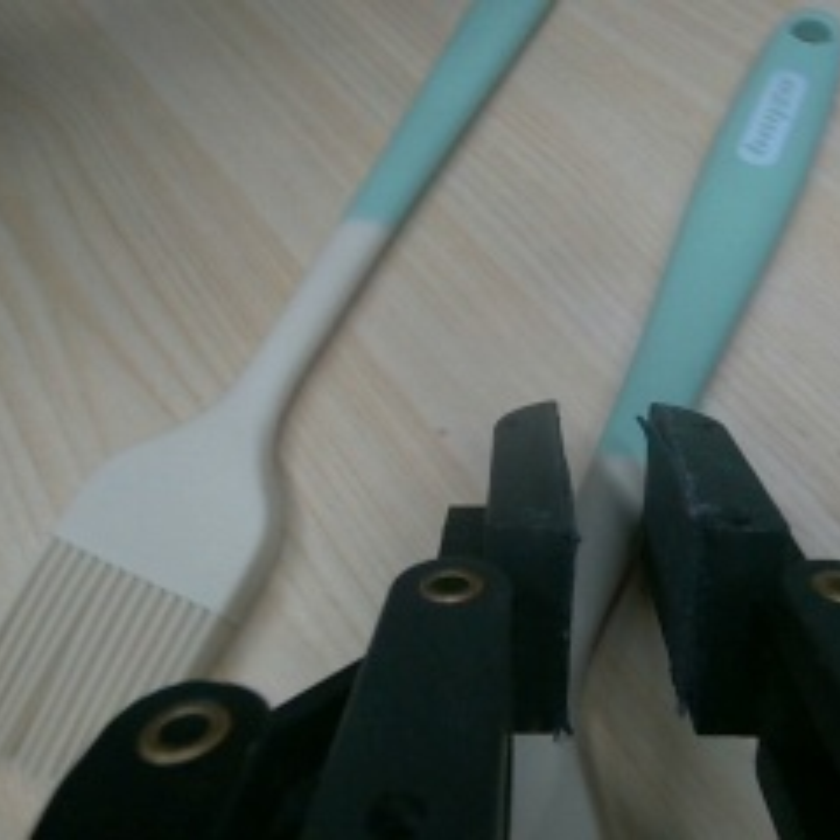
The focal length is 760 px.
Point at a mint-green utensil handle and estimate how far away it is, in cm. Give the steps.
Pixel: (754, 176)
Endpoints: (683, 218), (769, 257)
Apparent size = √((769 − 683)² + (257 − 218)²) = 94 px
Physical size ≈ 1.6 cm
Depth = focal length × physical size / apparent size = 760 × 1.6 / 94 = 12.9 cm
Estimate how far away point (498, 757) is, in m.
0.051
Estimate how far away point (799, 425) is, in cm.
12.1
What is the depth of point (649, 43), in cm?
15.8
